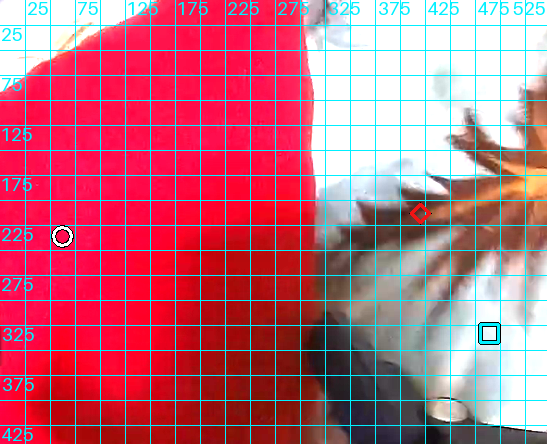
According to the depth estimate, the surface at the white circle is 166 mm from the camera.
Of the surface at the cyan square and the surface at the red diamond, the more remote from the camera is the surface at the red diamond.
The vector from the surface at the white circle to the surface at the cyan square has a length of 157 mm.
